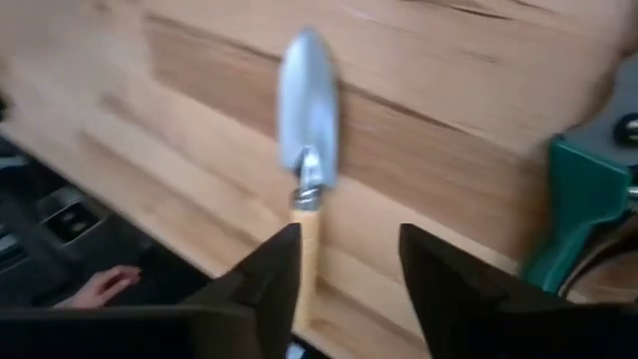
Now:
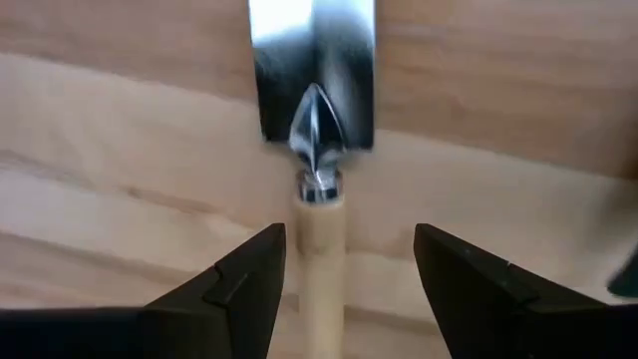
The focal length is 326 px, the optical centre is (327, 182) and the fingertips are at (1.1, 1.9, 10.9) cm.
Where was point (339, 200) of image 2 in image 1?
[318, 211]
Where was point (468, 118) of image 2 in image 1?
[395, 183]
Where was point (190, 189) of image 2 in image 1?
[243, 179]
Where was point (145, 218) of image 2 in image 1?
[217, 188]
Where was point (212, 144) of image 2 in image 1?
[255, 157]
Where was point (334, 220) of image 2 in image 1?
[313, 223]
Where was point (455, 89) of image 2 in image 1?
[387, 164]
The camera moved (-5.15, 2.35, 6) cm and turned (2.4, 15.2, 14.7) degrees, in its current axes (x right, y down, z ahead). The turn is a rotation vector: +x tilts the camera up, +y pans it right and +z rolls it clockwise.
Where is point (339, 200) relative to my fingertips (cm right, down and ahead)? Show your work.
In image 1: (318, 211)
Lens distortion: small
Corrected for the turn = (318, 211) rotated by (-2.4, -15.2, -14.7) degrees = (239, 239)
Shift in x = 239 - 339 = -100 px
Pixels from centre = 239 - 327 = -88 px
Depth = (focal length × move right - pixels from centre × move ahead) / shift = (326 × (-5.15) - (-88) × 6) / (-100) = (-1678.9 - (-528)) / (-100) = -1150.9 / (-100) = 11.5 cm
Right of the camera = (x - centre x) × depth / focal length = (339 - 327) × 11.5 / 326 = 0.4 cm
Down from the camera = (y - centre y) × depth / focal length = (200 - 182) × 11.5 / 326 = 0.6 cm
From the fingertips = (right, down, depth) - fingertips = (0.4, 0.6, 11.5) - (1.1, 1.9, 10.9) = (-0.7, -1.3, 0.6) cm
Would the fingertips close on that exact spot? maybe
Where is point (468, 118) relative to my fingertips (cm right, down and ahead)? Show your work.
In image 1: (395, 183)
Lens distortion: small
Corrected for the turn = (395, 183) rotated by (-2.4, -15.2, -14.7) degrees = (308, 190)
Shift in x = 308 - 468 = -160 px
Pixels from centre = 308 - 327 = -19 px
Depth = (focal length × move right - pixels from centre × move ahead) / shift = (326 × (-5.15) - (-19) × 6) / (-160) = (-1678.9 - (-114)) / (-160) = -1564.9 / (-160) = 9.8 cm
Right of the camera = (x - centre x) × depth / focal length = (468 - 327) × 9.8 / 326 = 4.2 cm
Down from the camera = (y - centre y) × depth / focal length = (118 - 182) × 9.8 / 326 = -1.9 cm
From the fingertips = (right, down, depth) - fingertips = (4.2, -1.9, 9.8) - (1.1, 1.9, 10.9) = (3.1, -3.8, -1.1) cm
Would the fingertips close on that exact spot? no
